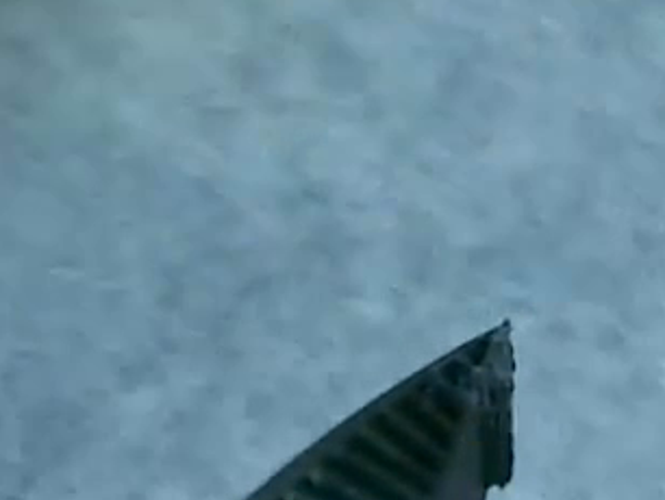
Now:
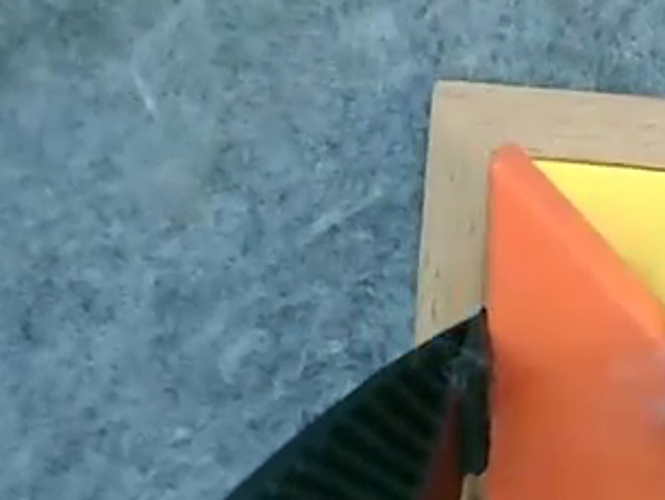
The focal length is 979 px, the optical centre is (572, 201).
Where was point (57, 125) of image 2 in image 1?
out of view
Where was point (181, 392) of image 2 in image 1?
out of view
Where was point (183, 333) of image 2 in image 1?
out of view
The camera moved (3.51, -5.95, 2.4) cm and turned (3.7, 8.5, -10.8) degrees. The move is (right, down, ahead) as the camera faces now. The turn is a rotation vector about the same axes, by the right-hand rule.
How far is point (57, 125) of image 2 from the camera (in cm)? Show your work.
Match in image 1: out of view, so can't triangulate
Depth ≈ 15.1 cm
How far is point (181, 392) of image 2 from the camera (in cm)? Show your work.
Match in image 1: out of view, so can't triangulate
Depth ≈ 15.4 cm
